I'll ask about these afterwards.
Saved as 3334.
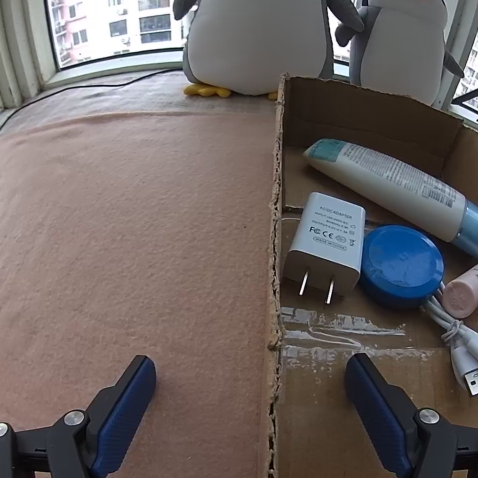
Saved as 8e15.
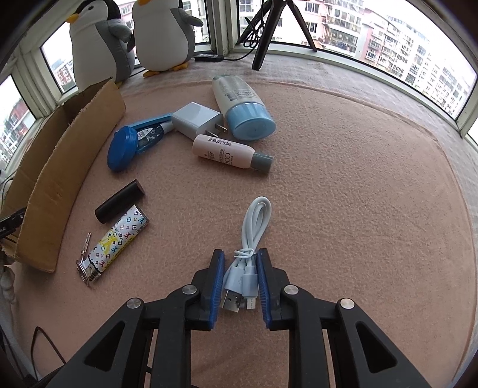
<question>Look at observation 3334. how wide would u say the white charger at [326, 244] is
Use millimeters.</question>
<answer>33</answer>
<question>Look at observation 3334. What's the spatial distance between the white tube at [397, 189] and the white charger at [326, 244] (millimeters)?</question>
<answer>71</answer>
